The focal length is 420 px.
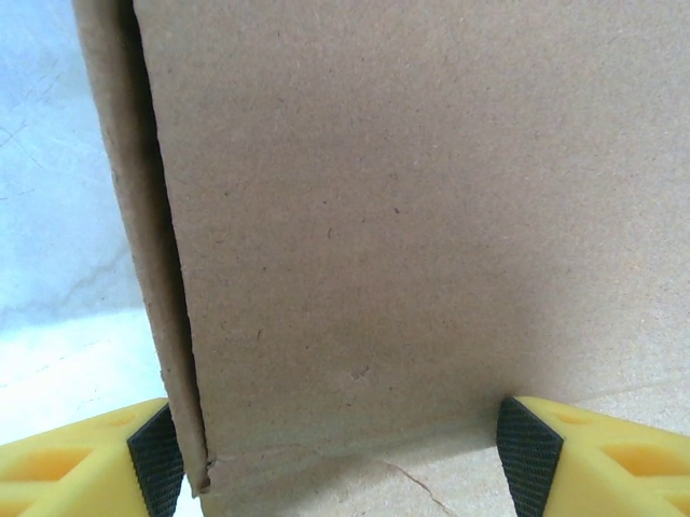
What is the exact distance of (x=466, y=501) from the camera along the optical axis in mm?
101

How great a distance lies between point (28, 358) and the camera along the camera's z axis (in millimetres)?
114

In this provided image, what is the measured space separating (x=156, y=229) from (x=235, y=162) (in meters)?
0.02

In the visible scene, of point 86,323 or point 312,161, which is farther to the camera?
point 86,323

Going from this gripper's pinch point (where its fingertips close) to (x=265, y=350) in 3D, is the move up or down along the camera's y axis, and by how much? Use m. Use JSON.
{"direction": "up", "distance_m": 0.019}

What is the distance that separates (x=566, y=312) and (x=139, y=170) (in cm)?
8.5

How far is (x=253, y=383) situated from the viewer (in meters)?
0.08

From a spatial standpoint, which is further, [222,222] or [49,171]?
[49,171]

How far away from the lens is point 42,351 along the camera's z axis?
0.12m

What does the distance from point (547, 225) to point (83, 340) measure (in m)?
0.12

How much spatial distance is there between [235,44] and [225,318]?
43 mm

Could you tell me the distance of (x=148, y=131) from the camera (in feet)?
0.22

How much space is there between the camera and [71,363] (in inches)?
4.61

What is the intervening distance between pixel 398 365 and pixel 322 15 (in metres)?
0.06

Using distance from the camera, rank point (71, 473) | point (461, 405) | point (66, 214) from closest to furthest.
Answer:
point (71, 473) → point (461, 405) → point (66, 214)

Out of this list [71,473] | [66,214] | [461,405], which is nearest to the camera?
[71,473]

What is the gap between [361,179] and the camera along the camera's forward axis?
0.07 meters

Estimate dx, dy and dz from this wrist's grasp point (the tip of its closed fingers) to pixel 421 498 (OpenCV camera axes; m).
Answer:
(0.018, 0.020, 0.004)

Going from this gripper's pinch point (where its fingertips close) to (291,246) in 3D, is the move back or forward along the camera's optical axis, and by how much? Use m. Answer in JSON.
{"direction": "back", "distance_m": 0.022}

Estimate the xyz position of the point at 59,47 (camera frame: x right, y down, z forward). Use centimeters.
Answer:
(-6.8, -5.2, 10.3)

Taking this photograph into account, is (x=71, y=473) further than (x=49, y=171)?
No

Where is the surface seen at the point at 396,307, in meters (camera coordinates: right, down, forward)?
(0.011, 0.009, 0.078)

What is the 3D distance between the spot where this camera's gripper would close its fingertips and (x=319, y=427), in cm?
1.1

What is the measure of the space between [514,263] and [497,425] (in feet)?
0.13

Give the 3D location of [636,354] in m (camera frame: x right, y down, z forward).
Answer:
(0.068, 0.022, 0.095)

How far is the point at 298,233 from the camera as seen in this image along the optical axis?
0.231 ft

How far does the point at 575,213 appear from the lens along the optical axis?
7.9 cm
